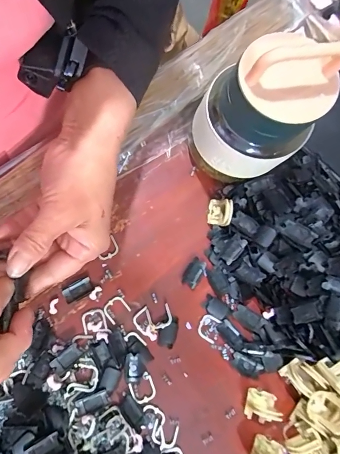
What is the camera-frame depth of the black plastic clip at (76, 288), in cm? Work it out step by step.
Edge pixels: (63, 297), (92, 282)
True size across the line of sight ≈ 2.6 cm
Size in pixels = √((92 − 63)² + (297 − 282)²) = 33 px
Focal length ≈ 350 px
Distance = focal length × true size ÷ size in pixels = 350 × 2.6 ÷ 33 = 27.6 cm
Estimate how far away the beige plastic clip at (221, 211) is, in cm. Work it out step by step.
Edge pixels: (221, 199), (221, 227)
True size across the line of sight ≈ 2.3 cm
Size in pixels = 227 − 199 = 28 px
Distance = focal length × true size ÷ size in pixels = 350 × 2.3 ÷ 28 = 28.7 cm
